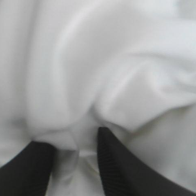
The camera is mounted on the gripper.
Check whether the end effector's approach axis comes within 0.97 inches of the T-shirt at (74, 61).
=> no
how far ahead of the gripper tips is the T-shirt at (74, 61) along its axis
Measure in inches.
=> 0.2 inches
